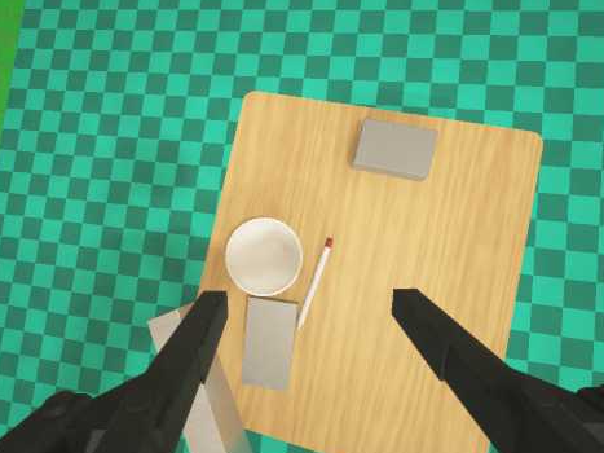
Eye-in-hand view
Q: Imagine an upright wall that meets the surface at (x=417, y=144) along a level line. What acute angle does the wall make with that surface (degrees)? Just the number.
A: 90
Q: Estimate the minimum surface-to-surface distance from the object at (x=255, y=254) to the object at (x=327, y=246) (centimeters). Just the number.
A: 2.5
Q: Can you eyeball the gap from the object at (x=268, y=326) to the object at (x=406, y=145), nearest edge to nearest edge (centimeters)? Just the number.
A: 17.9
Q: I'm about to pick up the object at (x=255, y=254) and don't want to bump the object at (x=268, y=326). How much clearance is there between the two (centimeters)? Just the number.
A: 0.6
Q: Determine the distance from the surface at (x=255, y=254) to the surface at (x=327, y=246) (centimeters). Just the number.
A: 9.1
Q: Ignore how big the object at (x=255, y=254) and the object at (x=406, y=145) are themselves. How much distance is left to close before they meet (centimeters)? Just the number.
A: 10.7
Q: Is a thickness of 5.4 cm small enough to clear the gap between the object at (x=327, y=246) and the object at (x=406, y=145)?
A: Yes.
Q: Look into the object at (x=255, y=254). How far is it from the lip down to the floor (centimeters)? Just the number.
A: 2.6
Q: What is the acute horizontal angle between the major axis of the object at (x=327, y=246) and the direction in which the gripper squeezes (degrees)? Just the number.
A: 69
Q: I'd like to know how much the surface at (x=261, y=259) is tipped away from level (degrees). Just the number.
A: 0
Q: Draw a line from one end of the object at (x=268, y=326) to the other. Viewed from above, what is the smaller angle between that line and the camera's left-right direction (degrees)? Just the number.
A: 83
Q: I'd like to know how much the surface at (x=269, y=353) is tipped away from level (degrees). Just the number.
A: 11
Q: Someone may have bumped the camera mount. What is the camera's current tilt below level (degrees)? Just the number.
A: 83
